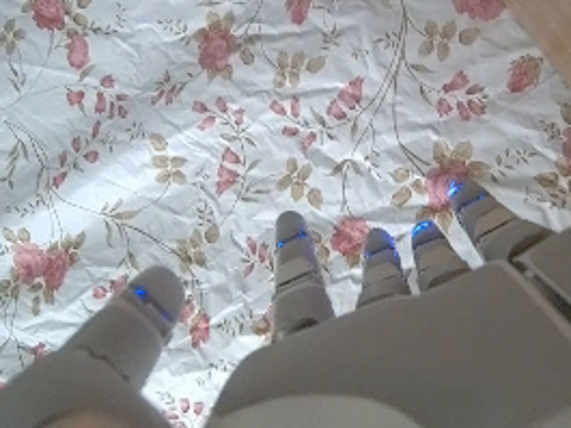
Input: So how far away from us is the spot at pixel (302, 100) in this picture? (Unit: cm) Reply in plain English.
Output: Close to 57.2 cm.
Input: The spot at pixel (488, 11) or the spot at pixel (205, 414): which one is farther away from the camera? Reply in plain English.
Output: The spot at pixel (205, 414) is further away.
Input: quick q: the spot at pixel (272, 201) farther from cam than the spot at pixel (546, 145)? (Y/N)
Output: Y
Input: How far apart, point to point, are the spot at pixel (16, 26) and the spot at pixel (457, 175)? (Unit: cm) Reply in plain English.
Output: Roughly 60.5 cm.
